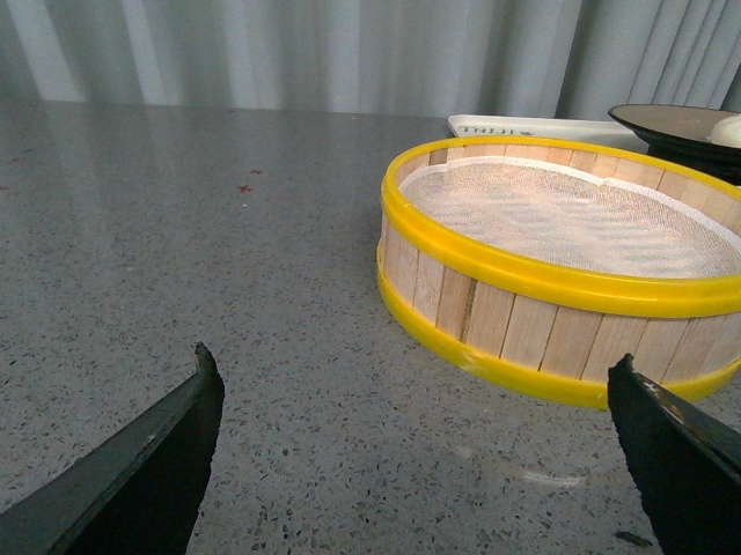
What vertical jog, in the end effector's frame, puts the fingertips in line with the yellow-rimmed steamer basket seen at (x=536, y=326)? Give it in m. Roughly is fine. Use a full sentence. For the arm to point straight at the yellow-rimmed steamer basket seen at (x=536, y=326), its up/down shift in gripper coordinates is 0.04 m down.
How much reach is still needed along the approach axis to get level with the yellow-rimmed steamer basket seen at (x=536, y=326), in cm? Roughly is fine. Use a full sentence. The forward offset of the yellow-rimmed steamer basket seen at (x=536, y=326) from the gripper's fingertips along the gripper's pointing direction is 8 cm.
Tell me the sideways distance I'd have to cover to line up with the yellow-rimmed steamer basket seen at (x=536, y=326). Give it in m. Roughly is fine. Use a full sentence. The left/right displacement of the yellow-rimmed steamer basket seen at (x=536, y=326) relative to the tool tip is 0.06 m right.
